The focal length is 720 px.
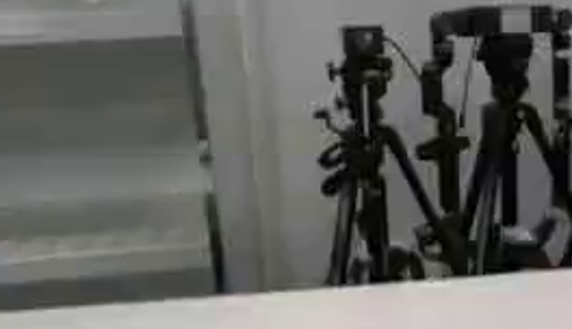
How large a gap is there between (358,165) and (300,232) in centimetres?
56.4

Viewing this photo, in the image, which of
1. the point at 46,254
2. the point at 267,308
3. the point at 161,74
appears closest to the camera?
the point at 267,308

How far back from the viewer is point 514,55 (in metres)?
1.262

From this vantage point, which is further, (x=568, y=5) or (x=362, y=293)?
(x=568, y=5)

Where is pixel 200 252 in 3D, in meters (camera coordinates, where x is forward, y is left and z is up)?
(1.169, 0.129, -0.140)

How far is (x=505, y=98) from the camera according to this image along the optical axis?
1.301 m

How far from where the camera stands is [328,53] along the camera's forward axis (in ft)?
5.635

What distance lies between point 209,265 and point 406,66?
0.785 m

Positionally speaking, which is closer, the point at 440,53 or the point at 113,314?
the point at 113,314

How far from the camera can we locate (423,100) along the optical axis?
1274 millimetres

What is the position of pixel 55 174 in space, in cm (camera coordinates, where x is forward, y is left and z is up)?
(159.1, 45.7, -2.7)

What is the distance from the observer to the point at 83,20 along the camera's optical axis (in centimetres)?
117.7

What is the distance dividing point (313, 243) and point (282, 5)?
0.551 metres

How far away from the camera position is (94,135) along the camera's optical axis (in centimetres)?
157.6

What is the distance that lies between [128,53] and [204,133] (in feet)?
1.812

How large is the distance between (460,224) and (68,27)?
0.715 meters

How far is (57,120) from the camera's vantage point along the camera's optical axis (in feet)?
5.173

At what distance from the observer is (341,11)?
1.714 metres

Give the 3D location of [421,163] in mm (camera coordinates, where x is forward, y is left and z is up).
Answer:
(1555, -296, 3)

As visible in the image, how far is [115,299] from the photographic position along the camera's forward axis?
5.192 ft

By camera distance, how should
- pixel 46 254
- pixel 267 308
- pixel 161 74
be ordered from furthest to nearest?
1. pixel 161 74
2. pixel 46 254
3. pixel 267 308

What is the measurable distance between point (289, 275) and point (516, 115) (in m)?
0.719
